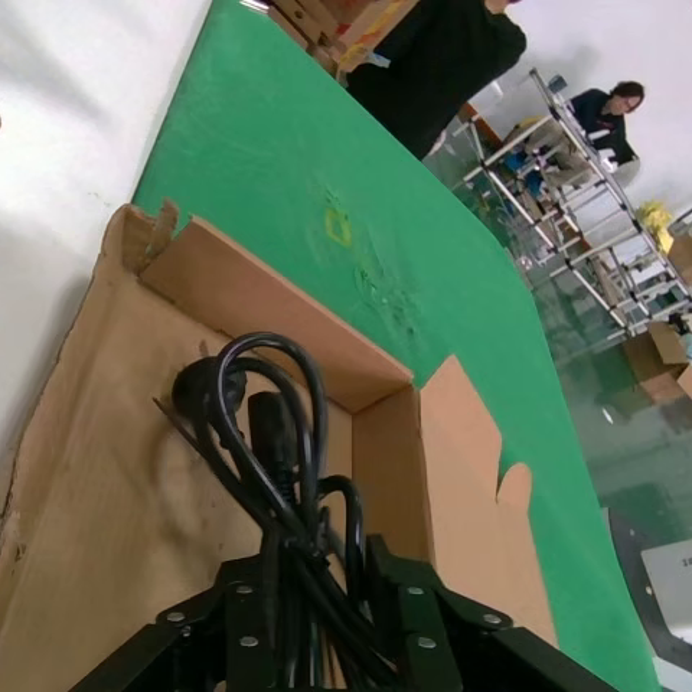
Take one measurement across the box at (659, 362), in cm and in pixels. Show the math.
Physical size ≈ 58.2 cm
Edge pixels: (643, 335), (681, 397)
Size in pixels = √((681 − 643)² + (397 − 335)²) = 73 px
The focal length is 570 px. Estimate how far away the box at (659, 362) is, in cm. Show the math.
Depth = focal length × physical size / size in pixels = 570 × 58.2 / 73 = 454.4 cm
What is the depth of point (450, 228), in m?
0.72
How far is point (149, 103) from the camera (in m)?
0.41
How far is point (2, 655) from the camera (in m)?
0.18
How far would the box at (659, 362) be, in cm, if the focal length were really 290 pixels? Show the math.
Depth = focal length × physical size / size in pixels = 290 × 58.2 / 73 = 231.2 cm
